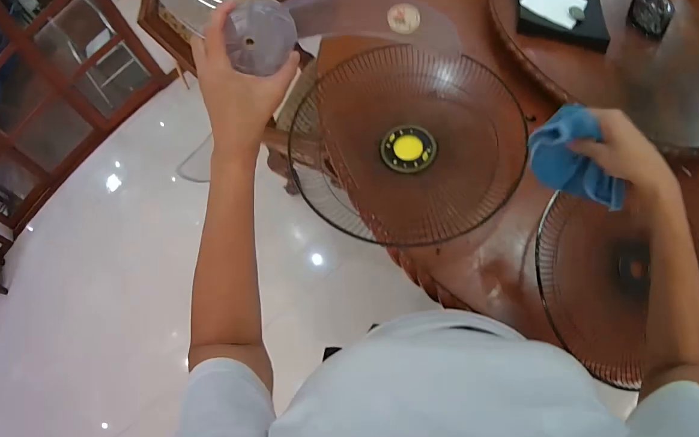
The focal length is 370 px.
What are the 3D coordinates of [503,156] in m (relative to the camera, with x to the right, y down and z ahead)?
(0.289, -0.112, 0.644)

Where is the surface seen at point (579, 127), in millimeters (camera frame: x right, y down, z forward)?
(223, -83, 300)

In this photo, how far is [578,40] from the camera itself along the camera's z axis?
629 millimetres

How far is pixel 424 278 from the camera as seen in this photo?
624 mm

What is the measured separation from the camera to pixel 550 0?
652 mm

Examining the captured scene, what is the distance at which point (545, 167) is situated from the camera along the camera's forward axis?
377 millimetres

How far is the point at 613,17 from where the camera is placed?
2.048ft

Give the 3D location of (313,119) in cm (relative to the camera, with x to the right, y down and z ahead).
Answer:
(-7.9, -21.5, 78.3)

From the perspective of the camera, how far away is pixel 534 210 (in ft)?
1.973

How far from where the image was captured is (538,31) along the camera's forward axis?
66.2cm

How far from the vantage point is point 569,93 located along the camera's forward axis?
599 mm

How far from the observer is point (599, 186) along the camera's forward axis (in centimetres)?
33.7

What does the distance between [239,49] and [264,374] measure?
0.335m
